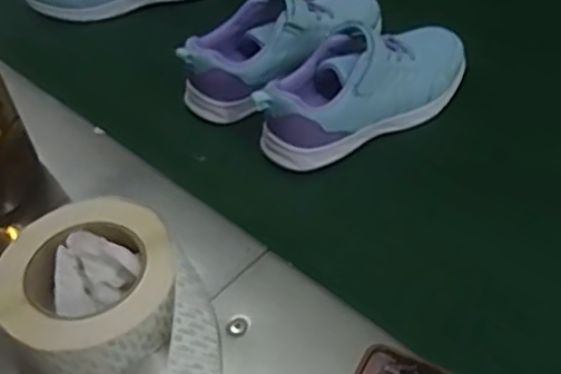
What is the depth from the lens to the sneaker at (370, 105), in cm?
63.8
